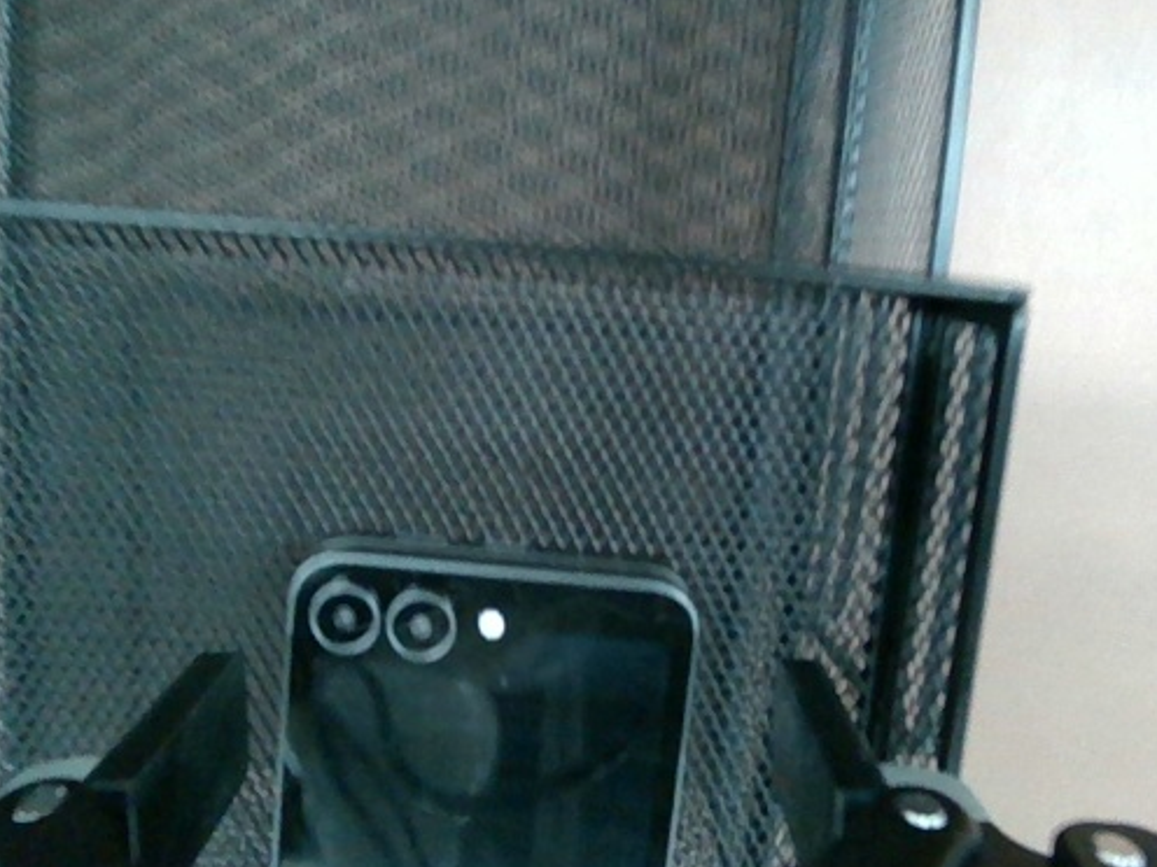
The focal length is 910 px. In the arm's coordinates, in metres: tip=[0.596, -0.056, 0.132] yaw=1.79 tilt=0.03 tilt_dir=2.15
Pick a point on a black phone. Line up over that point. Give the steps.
Black phone: pixel (486, 709)
Spot straight below the gripper: (519, 652)
Gap right in the picture ≈ -0.007 m
Gap up in the picture ≈ -0.011 m
Picture right, in the arm's axes = (cos(yaw), sin(yaw)) = (cos(1.79), sin(1.79)) = (-0.217, 0.976)
Picture up, in the arm's axes = (-sin(yaw), cos(yaw)) = (-0.976, -0.217)
Move = gap right × picture right + gap up × picture up = -0.007 × (-0.217, 0.976) + (-0.011) × (-0.976, -0.217) = (0.012, -0.004) m
Target = tip + move = (0.596, -0.056) + (0.012, -0.004) = (0.608, -0.060) m
Distance to move = √(0.012² + (-0.004)²) = 0.013 m
Lined up to begin with (within 0.02 m)? 0.013 < 0.02, so yes
